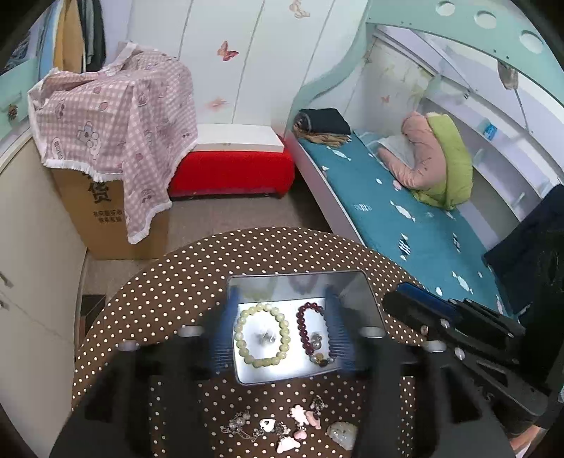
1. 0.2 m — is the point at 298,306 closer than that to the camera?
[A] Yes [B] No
[B]
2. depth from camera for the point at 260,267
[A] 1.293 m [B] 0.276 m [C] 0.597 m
[B]
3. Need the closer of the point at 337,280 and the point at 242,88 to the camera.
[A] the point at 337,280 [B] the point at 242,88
[A]
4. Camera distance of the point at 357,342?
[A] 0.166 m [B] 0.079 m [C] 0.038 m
[B]
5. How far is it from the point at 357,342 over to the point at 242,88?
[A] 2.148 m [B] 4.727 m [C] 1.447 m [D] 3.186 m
[C]
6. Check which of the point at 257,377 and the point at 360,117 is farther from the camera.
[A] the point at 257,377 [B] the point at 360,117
[B]
